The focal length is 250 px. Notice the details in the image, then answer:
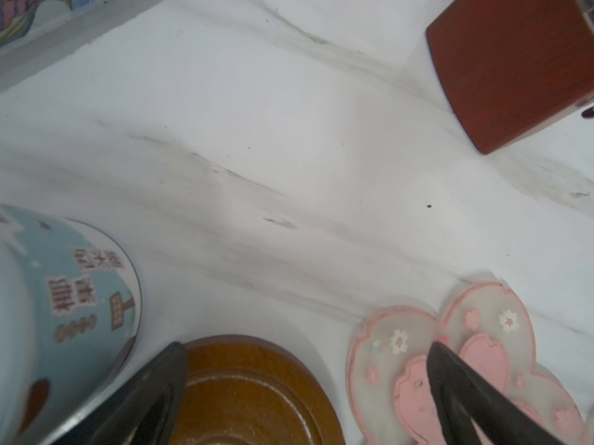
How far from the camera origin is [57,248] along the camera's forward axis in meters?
0.074

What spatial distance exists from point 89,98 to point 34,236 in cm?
8.1

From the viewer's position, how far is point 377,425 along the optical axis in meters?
0.123

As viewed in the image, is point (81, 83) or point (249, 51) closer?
point (81, 83)

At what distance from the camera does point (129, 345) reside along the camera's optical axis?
10.2 centimetres

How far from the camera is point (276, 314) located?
12.1 cm

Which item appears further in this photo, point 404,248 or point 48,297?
point 404,248

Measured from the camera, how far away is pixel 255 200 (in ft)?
0.417

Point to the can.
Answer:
[31, 308]

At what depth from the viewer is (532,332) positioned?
0.493 feet

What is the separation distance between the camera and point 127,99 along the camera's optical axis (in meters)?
0.122

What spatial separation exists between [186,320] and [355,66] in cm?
16.2

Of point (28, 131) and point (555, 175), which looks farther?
point (555, 175)

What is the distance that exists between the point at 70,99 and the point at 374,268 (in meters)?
0.165

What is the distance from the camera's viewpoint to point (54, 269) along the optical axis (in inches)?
2.71

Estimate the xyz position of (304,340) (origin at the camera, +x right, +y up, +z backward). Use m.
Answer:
(0.004, -0.053, -0.122)

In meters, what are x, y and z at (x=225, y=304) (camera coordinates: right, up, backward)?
(-0.033, -0.035, -0.117)

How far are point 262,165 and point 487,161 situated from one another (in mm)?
152
